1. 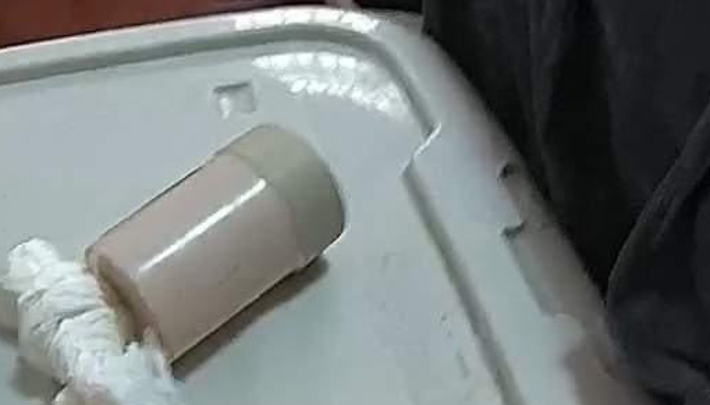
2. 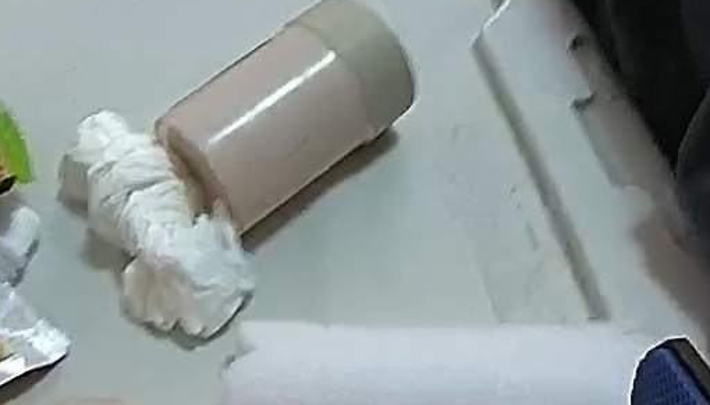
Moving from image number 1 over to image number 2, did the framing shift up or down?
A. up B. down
B. down

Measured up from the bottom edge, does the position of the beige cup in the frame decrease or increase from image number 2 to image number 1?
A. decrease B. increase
A. decrease

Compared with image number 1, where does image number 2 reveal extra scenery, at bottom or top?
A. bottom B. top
A. bottom

